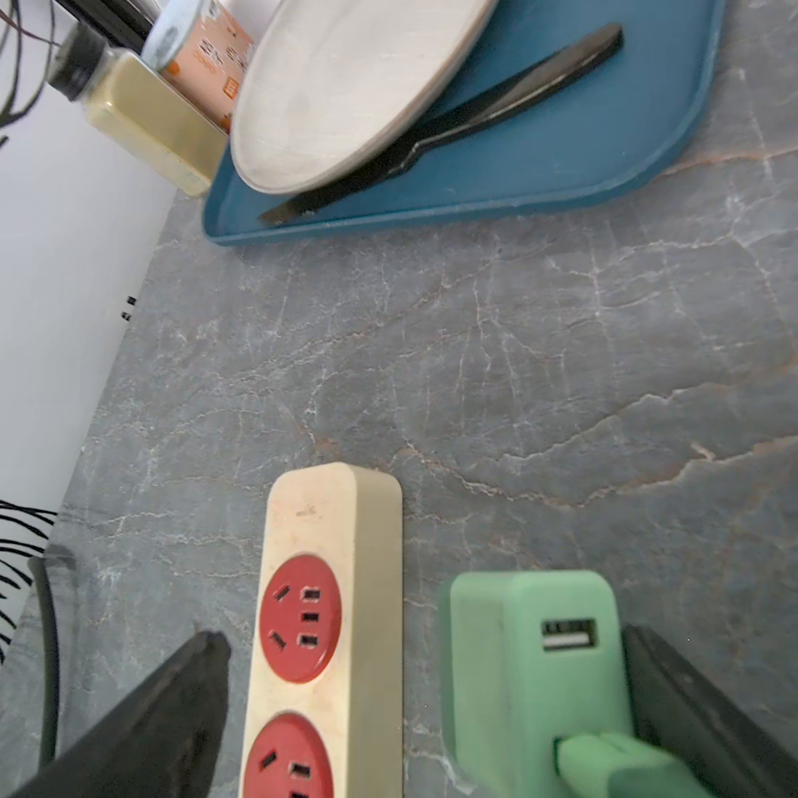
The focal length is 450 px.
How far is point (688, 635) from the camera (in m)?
0.116
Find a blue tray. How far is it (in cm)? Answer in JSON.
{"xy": [586, 148], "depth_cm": 17.3}
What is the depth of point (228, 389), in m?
0.263
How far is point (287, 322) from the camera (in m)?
0.251
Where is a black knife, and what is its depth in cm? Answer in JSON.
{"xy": [572, 62], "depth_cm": 18.0}
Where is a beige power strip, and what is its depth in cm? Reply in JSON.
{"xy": [333, 517], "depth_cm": 15.4}
